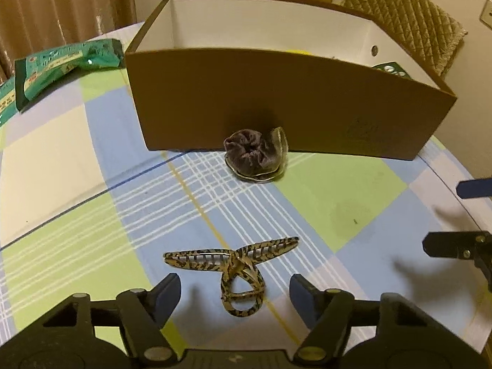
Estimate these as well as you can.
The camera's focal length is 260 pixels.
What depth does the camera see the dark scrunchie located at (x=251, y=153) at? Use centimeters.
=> The depth is 22.8 cm.
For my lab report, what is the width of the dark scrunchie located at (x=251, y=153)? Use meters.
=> Approximately 0.041 m.
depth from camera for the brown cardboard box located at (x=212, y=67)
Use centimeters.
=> That's 17.7 cm.
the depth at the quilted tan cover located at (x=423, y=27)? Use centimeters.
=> Close to 45.3 cm.
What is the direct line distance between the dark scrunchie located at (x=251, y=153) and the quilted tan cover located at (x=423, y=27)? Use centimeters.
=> Just about 74.2 cm.
